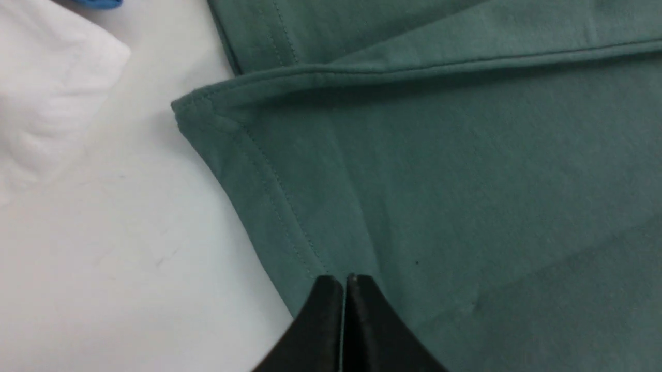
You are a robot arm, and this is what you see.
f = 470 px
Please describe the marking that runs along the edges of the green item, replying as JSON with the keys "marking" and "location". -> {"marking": "a line of stitching", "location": "just inside the edges"}
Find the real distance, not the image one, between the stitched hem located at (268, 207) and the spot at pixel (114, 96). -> Roughly 7.6 cm in a straight line.
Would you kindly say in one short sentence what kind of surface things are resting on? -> They are resting on a plain white surface.
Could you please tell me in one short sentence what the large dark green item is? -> It is a piece of folded fabric, possibly a cloth or a garment.
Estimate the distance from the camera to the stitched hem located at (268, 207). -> Maybe 18.1 cm.
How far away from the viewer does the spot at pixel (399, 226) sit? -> Depth: 18.3 cm.
